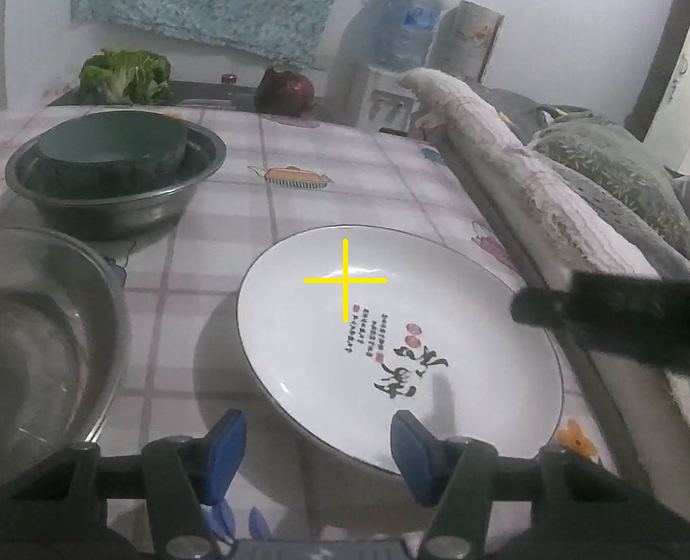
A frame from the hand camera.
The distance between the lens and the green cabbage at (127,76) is 23.3 in.
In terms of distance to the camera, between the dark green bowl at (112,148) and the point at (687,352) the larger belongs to the dark green bowl at (112,148).
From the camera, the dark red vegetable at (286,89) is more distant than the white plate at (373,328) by 15.4 in.
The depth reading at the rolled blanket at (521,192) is 17.8 in.
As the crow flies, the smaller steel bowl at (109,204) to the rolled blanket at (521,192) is 15.8 in.
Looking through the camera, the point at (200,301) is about 9.9 in away.
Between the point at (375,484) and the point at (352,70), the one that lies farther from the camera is the point at (352,70).
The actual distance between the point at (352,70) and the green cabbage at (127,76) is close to 62.4 in.
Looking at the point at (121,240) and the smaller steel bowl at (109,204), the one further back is the point at (121,240).
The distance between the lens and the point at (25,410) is 6.3 in.
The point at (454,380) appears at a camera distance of 9.5 in.
